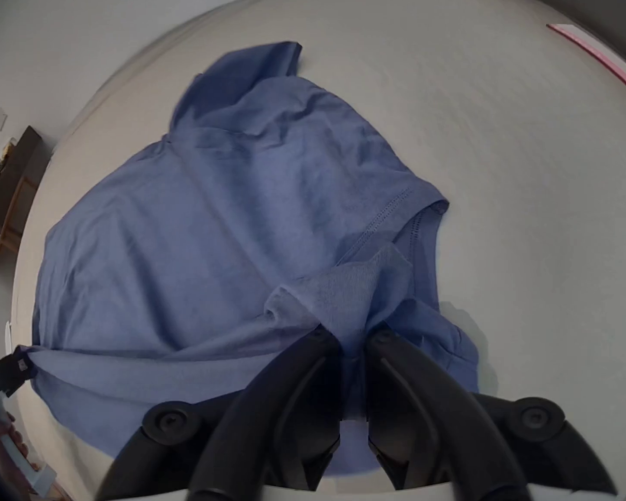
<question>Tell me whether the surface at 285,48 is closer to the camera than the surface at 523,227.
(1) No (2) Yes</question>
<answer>1</answer>
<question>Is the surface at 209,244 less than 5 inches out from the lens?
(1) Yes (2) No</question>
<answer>2</answer>
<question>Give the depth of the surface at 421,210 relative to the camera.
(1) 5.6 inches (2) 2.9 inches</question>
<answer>1</answer>
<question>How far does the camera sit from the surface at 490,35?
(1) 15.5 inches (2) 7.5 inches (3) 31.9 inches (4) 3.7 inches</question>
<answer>2</answer>
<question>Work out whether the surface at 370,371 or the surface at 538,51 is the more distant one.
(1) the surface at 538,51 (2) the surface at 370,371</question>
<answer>1</answer>
